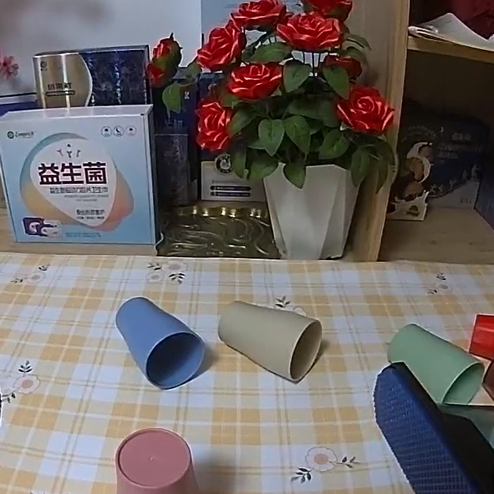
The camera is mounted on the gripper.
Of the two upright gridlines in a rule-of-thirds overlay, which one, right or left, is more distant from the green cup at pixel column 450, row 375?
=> left
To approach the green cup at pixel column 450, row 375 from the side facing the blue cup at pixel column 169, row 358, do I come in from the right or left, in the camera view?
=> left
